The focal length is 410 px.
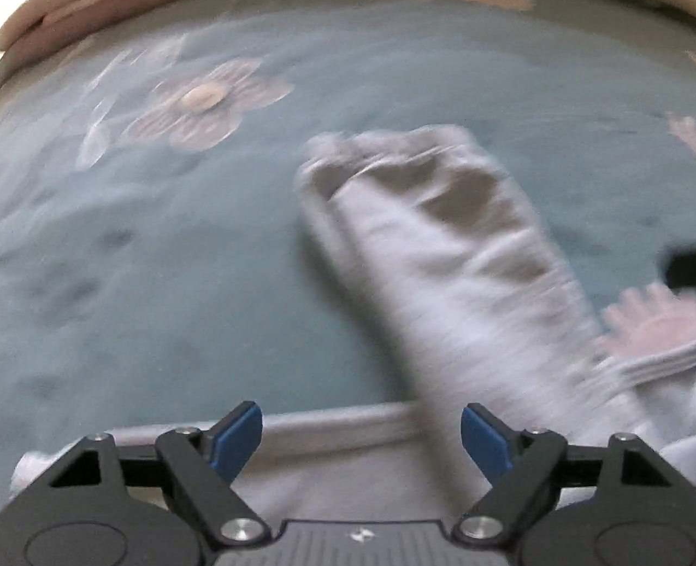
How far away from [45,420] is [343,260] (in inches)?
9.02

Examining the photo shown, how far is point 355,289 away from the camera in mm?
232

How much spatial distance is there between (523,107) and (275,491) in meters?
0.355

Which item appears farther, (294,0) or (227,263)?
(294,0)

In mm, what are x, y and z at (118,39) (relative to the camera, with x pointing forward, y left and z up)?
(528, 396, 428)

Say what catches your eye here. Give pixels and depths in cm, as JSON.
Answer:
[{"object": "grey sweatshirt", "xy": [454, 271], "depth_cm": 23.3}, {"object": "teal floral bedspread", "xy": [147, 251], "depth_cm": 26.5}]

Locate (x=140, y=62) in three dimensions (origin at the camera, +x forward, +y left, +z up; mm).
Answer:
(445, 283, 306)

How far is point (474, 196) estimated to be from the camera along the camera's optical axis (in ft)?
0.860

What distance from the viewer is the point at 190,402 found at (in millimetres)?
205

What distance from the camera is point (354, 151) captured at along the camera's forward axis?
289 millimetres

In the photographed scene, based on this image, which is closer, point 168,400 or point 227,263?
point 168,400

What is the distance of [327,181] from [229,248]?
8.0 centimetres

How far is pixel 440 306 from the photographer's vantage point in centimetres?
22.2

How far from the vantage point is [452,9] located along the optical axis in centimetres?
44.7

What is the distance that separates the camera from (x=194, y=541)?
0.170 ft

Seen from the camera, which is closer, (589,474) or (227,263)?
(589,474)

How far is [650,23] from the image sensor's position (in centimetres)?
47.9

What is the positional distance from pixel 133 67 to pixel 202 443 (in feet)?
1.777
